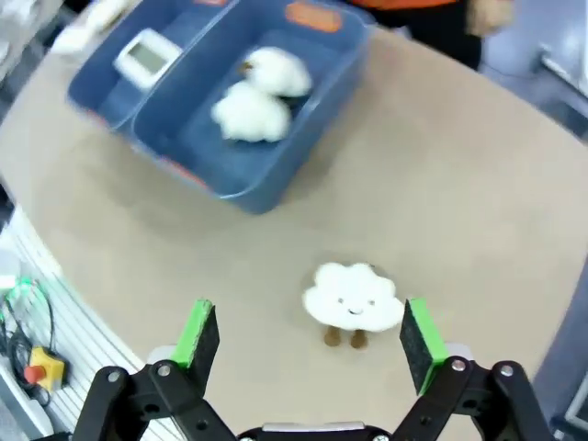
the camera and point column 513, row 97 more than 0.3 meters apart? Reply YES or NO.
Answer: YES.
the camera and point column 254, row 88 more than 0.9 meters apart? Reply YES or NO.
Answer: NO.
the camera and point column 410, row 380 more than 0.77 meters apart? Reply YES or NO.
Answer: NO.
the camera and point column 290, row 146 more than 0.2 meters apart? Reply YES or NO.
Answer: YES.
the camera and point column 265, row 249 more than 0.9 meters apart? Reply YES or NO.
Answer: NO.
